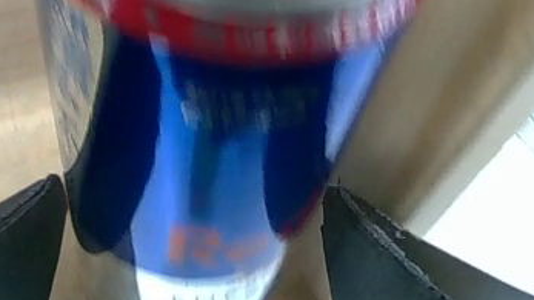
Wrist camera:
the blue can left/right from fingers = right: 0.4 in
